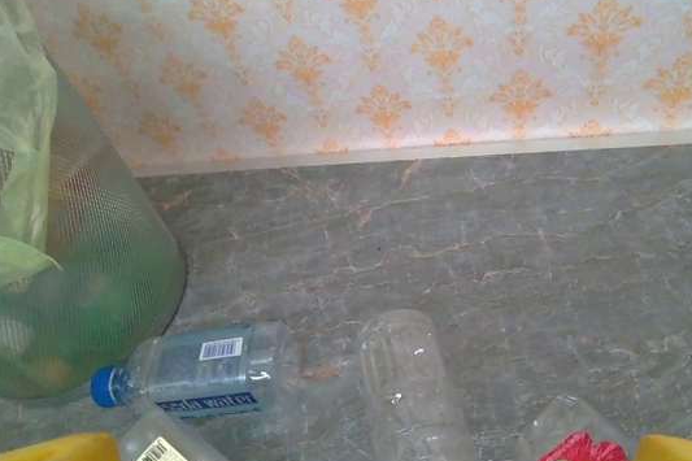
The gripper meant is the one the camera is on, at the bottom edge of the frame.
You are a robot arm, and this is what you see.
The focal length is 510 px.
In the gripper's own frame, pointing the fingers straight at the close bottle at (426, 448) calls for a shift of 2.9 cm right and 15.1 cm down.
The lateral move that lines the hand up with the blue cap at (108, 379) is 20.8 cm left.
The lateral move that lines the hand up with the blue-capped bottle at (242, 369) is 9.4 cm left.
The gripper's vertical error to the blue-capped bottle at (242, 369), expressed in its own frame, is 14.7 cm down.
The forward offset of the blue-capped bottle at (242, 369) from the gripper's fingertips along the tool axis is 22.1 cm.
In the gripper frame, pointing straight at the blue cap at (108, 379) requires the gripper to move down.
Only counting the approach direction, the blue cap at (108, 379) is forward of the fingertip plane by 24.6 cm.
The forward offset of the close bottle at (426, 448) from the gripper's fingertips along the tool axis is 15.1 cm.
